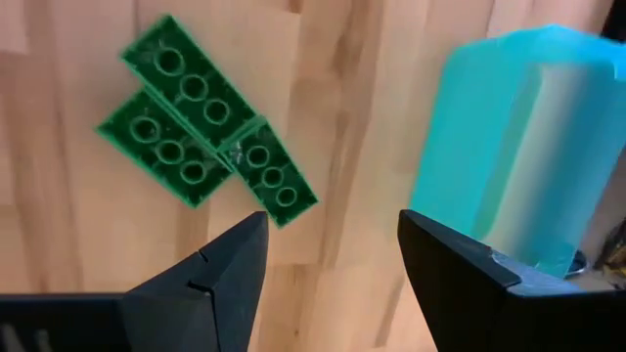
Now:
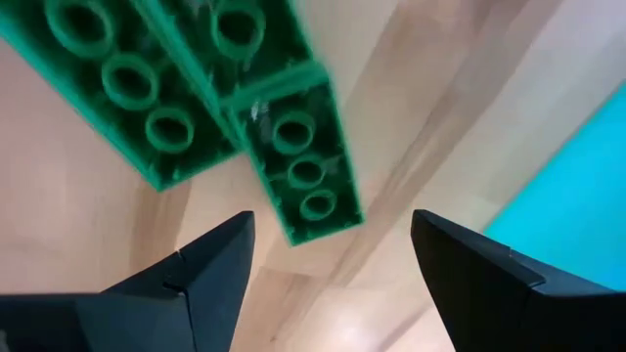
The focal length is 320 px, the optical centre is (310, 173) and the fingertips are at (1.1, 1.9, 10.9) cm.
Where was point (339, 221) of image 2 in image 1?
[303, 204]
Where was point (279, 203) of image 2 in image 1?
[262, 201]
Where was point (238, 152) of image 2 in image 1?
[231, 174]
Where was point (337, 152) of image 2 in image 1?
[287, 157]
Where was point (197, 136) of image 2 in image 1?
[207, 171]
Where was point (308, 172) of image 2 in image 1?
[274, 176]
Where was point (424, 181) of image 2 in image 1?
[353, 170]
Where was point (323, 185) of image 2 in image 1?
[285, 182]
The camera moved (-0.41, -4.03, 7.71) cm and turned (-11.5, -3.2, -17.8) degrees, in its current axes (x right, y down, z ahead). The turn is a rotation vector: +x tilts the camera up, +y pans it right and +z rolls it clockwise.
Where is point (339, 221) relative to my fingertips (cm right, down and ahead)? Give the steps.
In image 1: (303, 204)
Lens distortion: small
Without the rotation = (303, 204) rotated by (11.5, 3.2, 17.8) degrees = (321, 140)
Shift in y = 140 − 221 = -81 px
Pixels from centre = 140 − 173 = -33 px
Depth = (focal length × move down − pixels from centre × move ahead) / shift = (320 × (-4.03) − (-33) × 7.71) / (-81) = (-1289.6 − (-254.43)) / (-81) = -1035.17 / (-81) = 12.8 cm
Right of the camera = (x − centre x) × depth / focal length = (339 − 310) × 12.8 / 320 = 1.2 cm
Down from the camera = (y − centre y) × depth / focal length = (221 − 173) × 12.8 / 320 = 1.9 cm
From the fingertips = (right, down, depth) − fingertips = (1.2, 1.9, 12.8) − (1.1, 1.9, 10.9) = (0.1, 0.0, 1.9) cm
Between the fingers? no
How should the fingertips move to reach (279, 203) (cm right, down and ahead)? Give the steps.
In image 1: (262, 201)
Lens distortion: small
Without the rotation = (262, 201) rotated by (11.5, 3.2, 17.8) degrees = (283, 124)
Shift in y = 124 − 203 = -79 px
Pixels from centre = 124 − 173 = -49 px
Depth = (focal length × move down − pixels from centre × move ahead) / shift = (320 × (-4.03) − (-49) × 7.71) / (-79) = (-1289.6 − (-377.79)) / (-79) = -911.81 / (-79) = 11.5 cm
Right of the camera = (x − centre x) × depth / focal length = (279 − 310) × 11.5 / 320 = -1.1 cm
Down from the camera = (y − centre y) × depth / focal length = (203 − 173) × 11.5 / 320 = 1.1 cm
From the fingertips = (right, down, depth) − fingertips = (-1.1, 1.1, 11.5) − (1.1, 1.9, 10.9) = (-2.2, -0.8, 0.6) cm
Between the fingers? maybe
